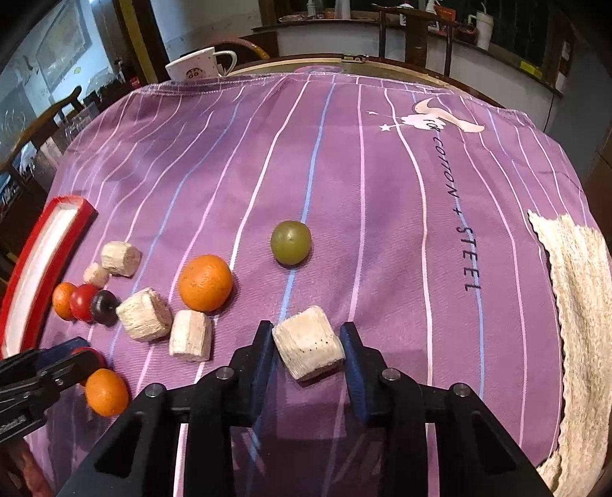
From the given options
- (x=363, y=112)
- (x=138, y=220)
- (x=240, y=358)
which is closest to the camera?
(x=240, y=358)

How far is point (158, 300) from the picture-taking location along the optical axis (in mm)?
129

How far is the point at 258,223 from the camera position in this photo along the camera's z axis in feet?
0.572

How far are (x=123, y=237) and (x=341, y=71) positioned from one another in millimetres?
460

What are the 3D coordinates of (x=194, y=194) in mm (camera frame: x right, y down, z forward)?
(-102, -51, 200)

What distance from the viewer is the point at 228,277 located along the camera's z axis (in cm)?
13.2

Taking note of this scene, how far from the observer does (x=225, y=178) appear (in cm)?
20.5

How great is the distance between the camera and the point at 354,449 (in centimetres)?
8.9

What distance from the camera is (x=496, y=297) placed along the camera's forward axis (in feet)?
0.409

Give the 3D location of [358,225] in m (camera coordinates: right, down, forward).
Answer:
(0.036, -0.016, 0.163)

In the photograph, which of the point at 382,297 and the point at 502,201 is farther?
the point at 502,201

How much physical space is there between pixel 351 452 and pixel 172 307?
0.142 m

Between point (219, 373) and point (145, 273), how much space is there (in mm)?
135

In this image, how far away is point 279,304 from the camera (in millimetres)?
139

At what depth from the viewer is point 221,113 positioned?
294 millimetres

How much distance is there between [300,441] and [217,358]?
67 mm

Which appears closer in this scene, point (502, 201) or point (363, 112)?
point (502, 201)

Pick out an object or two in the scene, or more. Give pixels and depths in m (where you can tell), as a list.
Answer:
- white mug (197, 66)
- beige woven mat (583, 308)
- green fruit (291, 243): 0.143 m
